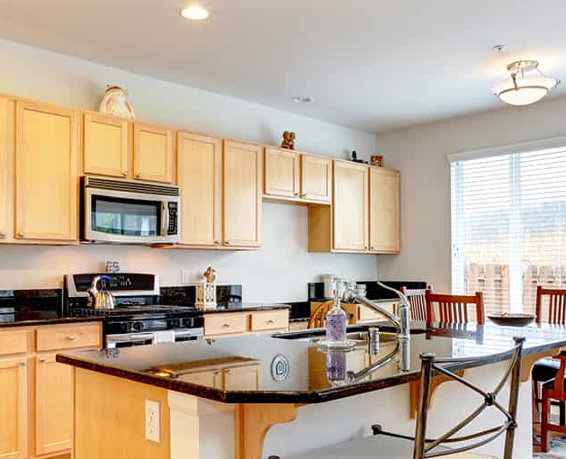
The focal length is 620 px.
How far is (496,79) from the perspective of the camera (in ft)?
16.8

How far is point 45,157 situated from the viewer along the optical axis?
12.6 feet

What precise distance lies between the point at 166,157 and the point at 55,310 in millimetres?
1366

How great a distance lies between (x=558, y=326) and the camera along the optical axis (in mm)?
4287

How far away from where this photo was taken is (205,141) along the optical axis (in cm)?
488

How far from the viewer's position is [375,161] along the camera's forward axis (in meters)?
6.76

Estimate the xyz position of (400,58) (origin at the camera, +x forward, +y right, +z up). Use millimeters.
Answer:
(4583, 829, 1208)

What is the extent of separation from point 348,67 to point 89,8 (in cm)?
198

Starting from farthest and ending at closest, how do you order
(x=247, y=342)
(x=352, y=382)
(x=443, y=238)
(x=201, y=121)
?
(x=443, y=238) > (x=201, y=121) > (x=247, y=342) > (x=352, y=382)

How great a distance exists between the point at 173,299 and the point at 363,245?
89.6 inches

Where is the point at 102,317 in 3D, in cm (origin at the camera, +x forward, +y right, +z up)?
(383, -115, -56)

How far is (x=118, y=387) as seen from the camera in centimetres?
181

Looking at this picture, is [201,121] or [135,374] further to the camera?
[201,121]

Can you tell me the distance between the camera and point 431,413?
2.40 metres

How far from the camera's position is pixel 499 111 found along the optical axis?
6.11 meters

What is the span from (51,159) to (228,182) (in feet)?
5.10

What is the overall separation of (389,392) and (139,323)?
2.19 m

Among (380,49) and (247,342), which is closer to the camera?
(247,342)

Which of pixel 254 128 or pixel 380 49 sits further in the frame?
pixel 254 128

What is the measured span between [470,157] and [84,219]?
396 centimetres

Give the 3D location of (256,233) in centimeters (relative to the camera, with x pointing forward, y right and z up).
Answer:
(525, -24, -4)

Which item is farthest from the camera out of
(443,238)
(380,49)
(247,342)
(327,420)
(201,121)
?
(443,238)

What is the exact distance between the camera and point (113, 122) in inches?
167
